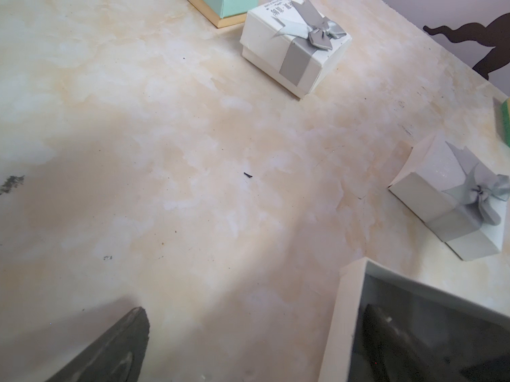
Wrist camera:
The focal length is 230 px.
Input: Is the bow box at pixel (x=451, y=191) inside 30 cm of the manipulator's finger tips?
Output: Yes.
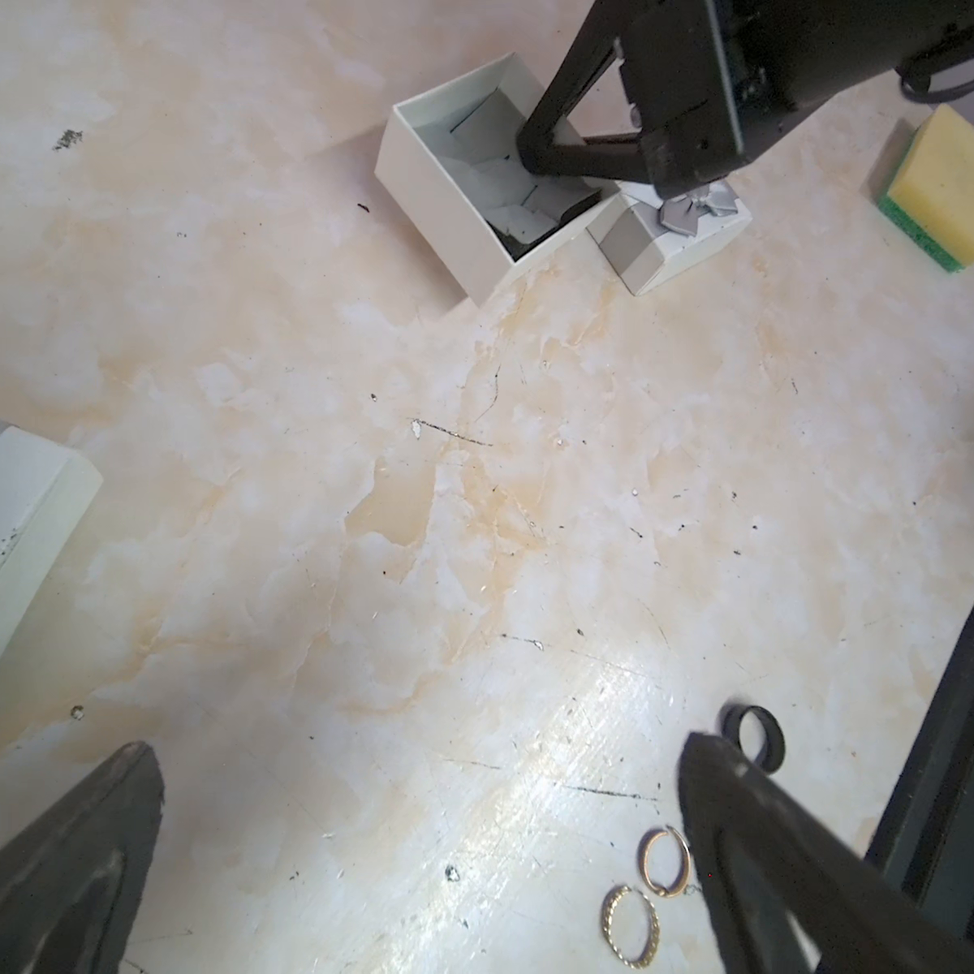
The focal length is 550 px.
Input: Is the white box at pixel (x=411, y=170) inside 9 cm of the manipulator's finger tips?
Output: No.
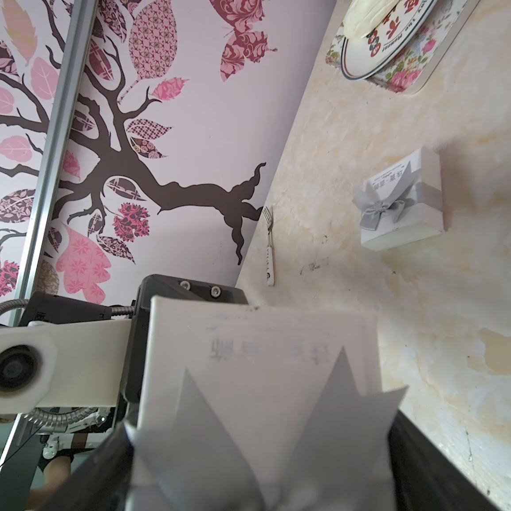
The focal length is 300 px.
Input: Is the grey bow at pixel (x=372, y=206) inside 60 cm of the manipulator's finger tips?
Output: Yes.
